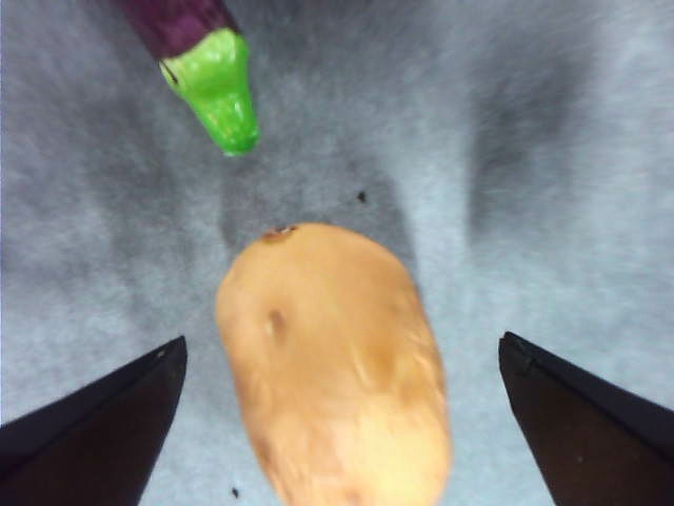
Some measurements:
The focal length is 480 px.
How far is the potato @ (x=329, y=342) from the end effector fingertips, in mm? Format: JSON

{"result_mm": 21}

